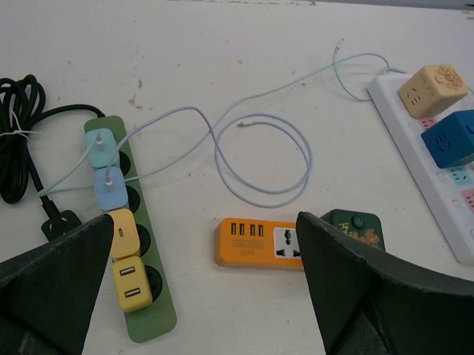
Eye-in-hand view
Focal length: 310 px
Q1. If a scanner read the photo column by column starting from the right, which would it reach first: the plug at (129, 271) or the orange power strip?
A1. the orange power strip

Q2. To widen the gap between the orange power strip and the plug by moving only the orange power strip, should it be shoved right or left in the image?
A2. right

